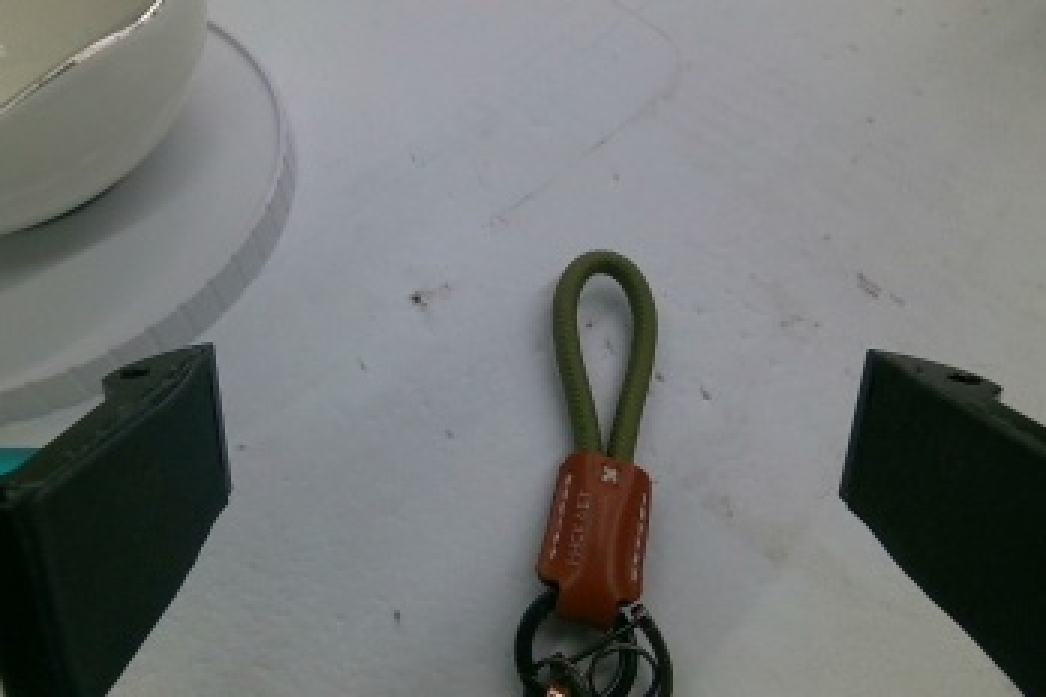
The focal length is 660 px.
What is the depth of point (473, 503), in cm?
16.7
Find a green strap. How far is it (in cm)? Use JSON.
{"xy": [599, 262], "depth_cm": 19.6}
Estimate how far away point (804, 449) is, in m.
0.181
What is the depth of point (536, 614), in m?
0.148
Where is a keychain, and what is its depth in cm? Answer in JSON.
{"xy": [590, 566], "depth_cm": 14.8}
